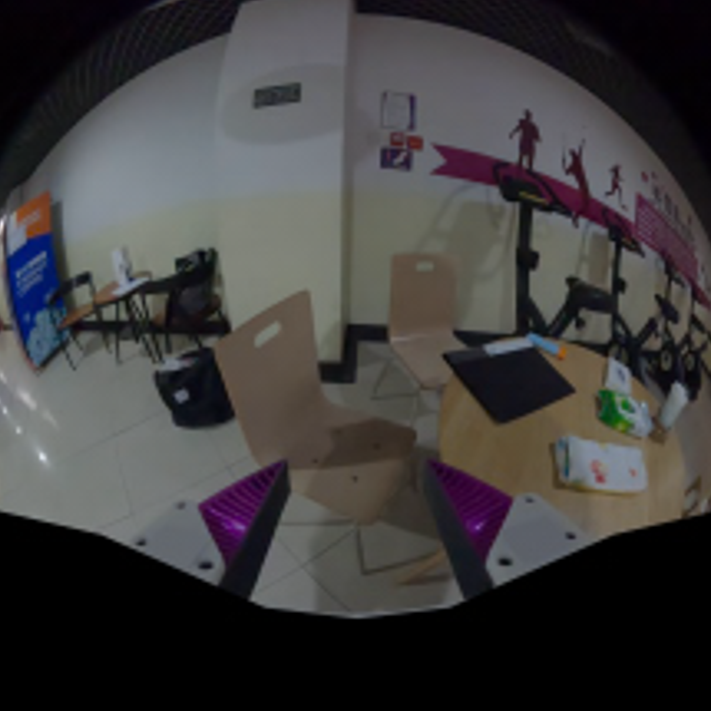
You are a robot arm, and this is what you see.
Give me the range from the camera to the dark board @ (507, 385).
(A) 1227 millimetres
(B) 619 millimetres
B
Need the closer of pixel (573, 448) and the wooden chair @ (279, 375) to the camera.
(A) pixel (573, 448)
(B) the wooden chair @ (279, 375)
A
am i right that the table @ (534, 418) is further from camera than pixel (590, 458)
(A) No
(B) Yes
B
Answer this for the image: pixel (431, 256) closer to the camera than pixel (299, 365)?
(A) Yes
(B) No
B
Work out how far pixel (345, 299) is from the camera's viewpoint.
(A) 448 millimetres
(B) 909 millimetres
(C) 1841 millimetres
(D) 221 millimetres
C
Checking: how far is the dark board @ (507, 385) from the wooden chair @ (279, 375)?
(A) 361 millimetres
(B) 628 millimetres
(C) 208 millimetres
B
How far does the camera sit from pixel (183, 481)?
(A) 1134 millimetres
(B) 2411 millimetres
A
